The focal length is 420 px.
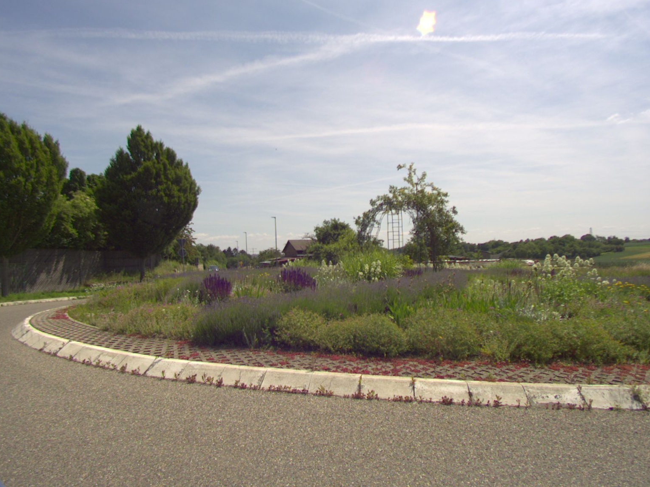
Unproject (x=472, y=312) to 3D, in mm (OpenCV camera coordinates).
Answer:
(1994, 910, 5838)

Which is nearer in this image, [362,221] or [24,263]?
[362,221]

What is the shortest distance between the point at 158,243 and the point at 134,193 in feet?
12.0

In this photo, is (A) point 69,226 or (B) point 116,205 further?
(A) point 69,226

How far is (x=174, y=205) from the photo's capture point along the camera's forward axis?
28.0 meters

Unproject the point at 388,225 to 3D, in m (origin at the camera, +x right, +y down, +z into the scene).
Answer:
(2.04, -0.55, 13.86)

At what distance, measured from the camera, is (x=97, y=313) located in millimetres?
9859

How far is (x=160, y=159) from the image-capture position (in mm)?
29309

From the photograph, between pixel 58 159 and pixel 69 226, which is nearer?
pixel 58 159

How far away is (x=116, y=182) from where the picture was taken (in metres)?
27.5

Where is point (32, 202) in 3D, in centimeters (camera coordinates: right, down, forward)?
(-1464, -199, 2057)

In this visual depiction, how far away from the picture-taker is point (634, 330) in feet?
17.5

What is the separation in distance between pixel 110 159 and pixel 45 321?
22880 mm

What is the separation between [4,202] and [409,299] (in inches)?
831

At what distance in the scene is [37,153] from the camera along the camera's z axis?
69.3 ft

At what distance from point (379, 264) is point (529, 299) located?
12.0 feet

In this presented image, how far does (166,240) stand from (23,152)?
11.0 metres

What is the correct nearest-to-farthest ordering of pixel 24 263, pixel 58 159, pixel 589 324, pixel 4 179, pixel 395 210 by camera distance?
1. pixel 589 324
2. pixel 395 210
3. pixel 4 179
4. pixel 58 159
5. pixel 24 263

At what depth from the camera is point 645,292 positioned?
7540 mm

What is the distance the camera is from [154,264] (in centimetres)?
4136

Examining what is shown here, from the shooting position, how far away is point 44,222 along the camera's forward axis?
21375 millimetres

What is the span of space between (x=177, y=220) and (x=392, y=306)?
25579 millimetres

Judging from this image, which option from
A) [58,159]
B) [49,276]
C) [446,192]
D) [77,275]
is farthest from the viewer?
[77,275]
